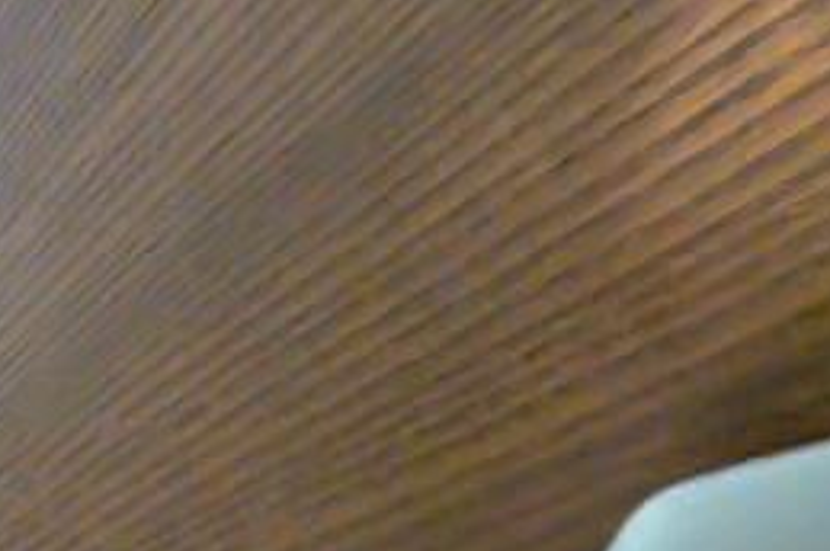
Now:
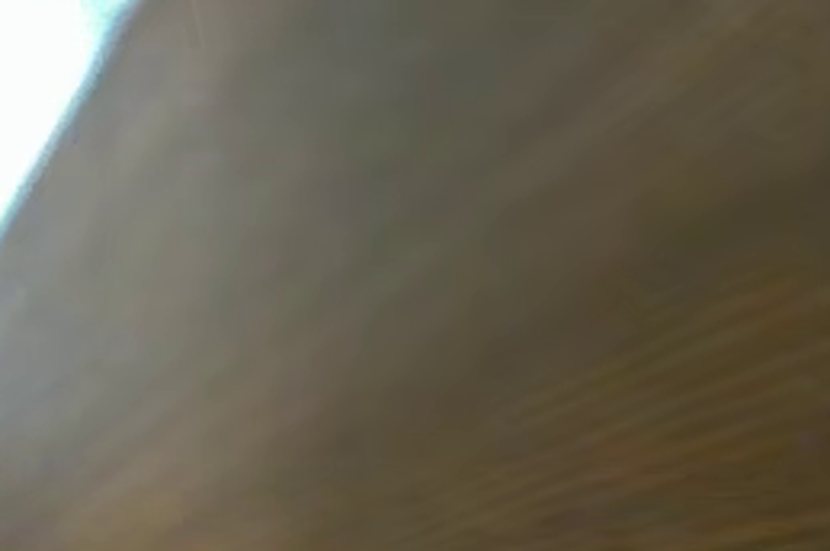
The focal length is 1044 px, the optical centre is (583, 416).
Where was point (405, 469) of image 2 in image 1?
[9, 496]
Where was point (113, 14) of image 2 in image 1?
out of view
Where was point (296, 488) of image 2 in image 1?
out of view
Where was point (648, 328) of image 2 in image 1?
[227, 303]
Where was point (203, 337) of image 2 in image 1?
out of view
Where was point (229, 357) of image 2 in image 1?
out of view
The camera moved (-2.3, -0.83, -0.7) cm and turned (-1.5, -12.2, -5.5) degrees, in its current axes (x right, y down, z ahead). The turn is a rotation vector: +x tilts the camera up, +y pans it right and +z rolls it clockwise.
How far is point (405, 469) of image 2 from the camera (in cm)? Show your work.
Match in image 1: (9, 496)
Lens distortion: small
Corrected for the turn = (9, 496) rotated by (1.5, 12.2, 5.5) degrees = (269, 422)
Shift in x = 269 - 405 = -136 px
Pixels from centre = 269 - 583 = -314 px
Depth = (focal length * move right - pixels from centre * move ahead) / shift = (1044 * (-2.3) - (-314) * (-0.7)) / (-136) = (-2401.2 - 219.8) / (-136) = -2621 / (-136) = 19.3 cm
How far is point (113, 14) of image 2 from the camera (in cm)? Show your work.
Match in image 1: out of view, so can't triangulate
Depth ~ 23.8 cm
